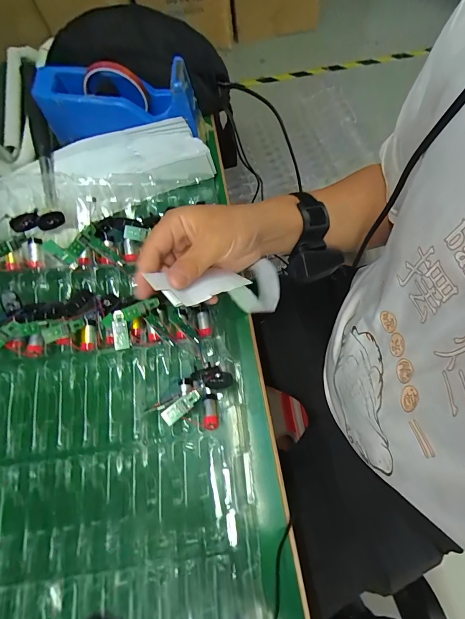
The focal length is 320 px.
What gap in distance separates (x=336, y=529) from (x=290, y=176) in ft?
2.348

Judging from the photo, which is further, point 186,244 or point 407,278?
point 186,244

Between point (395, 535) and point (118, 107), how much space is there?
68.9 cm

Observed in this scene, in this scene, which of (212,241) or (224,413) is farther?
(224,413)

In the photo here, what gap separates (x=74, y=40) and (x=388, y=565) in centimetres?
86.3

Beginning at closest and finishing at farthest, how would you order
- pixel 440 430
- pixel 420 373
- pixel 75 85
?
pixel 440 430 < pixel 420 373 < pixel 75 85

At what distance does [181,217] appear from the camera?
281 mm

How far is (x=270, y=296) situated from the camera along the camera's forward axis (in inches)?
16.84

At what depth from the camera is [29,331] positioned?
0.367m

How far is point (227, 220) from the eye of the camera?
0.929 ft

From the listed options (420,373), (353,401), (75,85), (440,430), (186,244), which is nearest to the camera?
(440,430)

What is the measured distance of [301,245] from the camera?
13.52 inches

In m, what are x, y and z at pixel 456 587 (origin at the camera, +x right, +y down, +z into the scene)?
(0.490, 0.606, 0.650)

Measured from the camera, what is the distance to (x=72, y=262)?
0.389 m

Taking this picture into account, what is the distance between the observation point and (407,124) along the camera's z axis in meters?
0.270

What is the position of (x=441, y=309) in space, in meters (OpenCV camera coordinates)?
(0.153, 0.000, 0.219)

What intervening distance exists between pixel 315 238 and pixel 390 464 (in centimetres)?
24.4

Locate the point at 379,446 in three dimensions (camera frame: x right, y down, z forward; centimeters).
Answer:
(15.2, 14.0, 31.3)

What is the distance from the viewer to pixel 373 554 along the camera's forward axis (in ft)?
1.400

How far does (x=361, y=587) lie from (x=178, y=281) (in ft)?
1.605

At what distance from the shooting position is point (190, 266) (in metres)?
0.262

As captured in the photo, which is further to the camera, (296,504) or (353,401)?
(296,504)

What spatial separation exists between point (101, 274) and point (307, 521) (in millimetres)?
449
